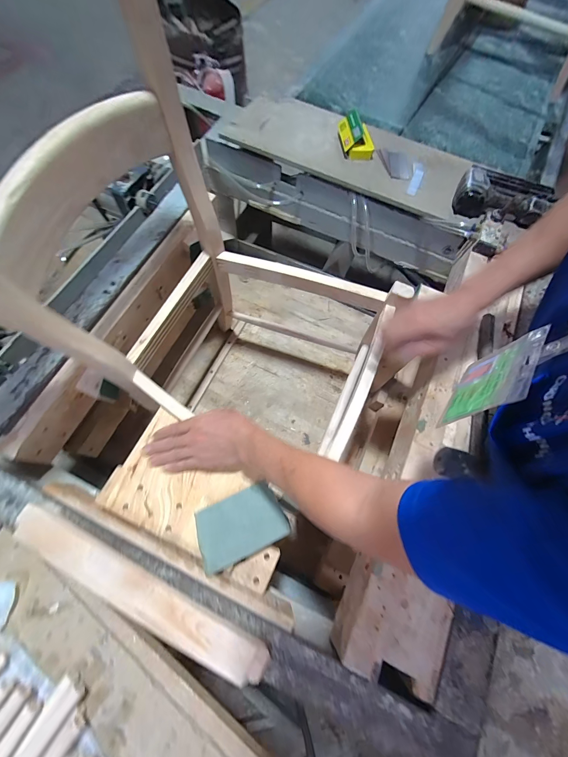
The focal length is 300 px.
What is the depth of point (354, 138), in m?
0.749
